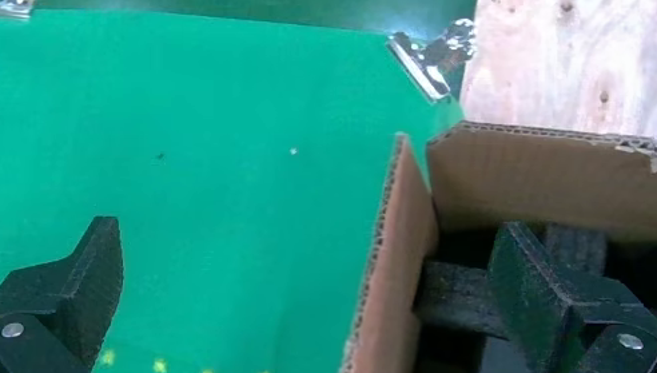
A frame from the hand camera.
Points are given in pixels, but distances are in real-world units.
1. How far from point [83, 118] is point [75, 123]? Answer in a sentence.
The 3D distance between point [75, 123] and point [83, 118] comes to 1.2 cm.
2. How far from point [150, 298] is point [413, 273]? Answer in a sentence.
The 3D distance between point [413, 273] and point [150, 298] comes to 27.1 cm.
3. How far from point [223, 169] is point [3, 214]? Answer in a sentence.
The 3D distance between point [3, 214] and point [223, 169] comes to 27.8 cm.
